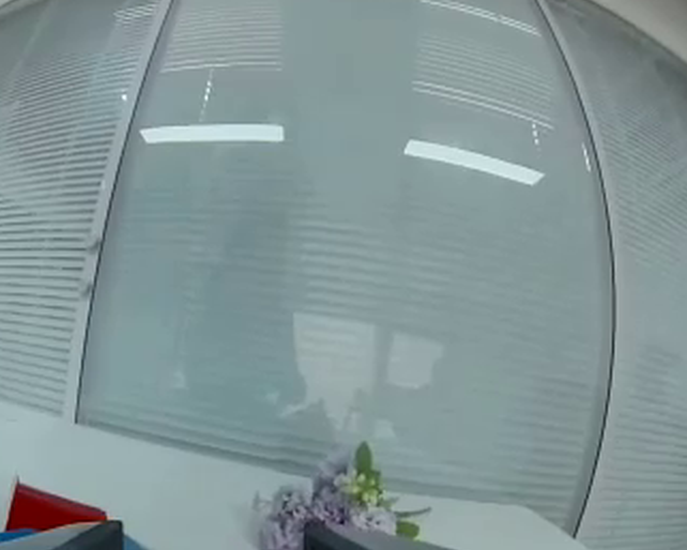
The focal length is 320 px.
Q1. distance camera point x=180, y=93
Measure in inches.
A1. I'd estimate 26.4 inches.

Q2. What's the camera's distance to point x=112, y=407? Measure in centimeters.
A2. Looks like 46.4 centimeters.

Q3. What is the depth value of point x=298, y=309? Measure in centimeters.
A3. Close to 57.0 centimeters.

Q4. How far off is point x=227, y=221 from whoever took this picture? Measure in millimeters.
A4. The depth is 596 millimeters.

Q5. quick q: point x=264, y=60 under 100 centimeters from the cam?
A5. Yes.

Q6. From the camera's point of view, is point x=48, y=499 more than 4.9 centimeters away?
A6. Yes.

